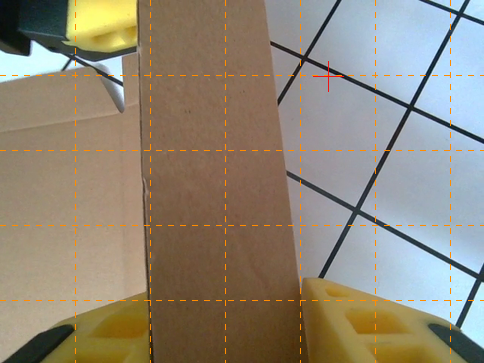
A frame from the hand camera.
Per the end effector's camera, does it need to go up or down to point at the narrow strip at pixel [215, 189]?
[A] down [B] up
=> B
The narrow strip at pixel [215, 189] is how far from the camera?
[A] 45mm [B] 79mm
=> B
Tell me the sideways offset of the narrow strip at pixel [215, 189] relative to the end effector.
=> Left: 9mm
